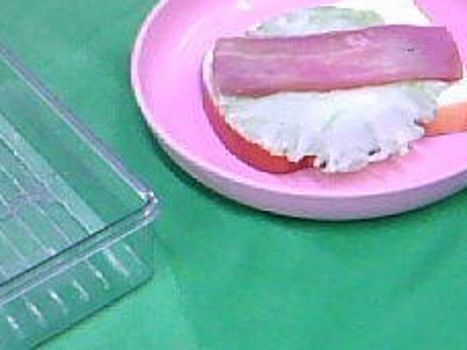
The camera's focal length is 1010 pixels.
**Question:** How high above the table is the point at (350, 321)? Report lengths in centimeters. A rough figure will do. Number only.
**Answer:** 0

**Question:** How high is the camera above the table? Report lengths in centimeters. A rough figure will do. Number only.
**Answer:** 36

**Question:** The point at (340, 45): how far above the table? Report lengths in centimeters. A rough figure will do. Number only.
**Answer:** 3

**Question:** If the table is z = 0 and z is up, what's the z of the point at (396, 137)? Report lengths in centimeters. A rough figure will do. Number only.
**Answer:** 2

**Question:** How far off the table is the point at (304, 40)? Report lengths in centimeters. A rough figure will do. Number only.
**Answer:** 3

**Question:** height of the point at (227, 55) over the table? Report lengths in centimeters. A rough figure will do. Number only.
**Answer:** 3

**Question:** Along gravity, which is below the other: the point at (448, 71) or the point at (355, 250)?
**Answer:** point at (355, 250)

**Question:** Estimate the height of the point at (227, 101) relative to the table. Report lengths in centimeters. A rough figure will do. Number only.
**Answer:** 3

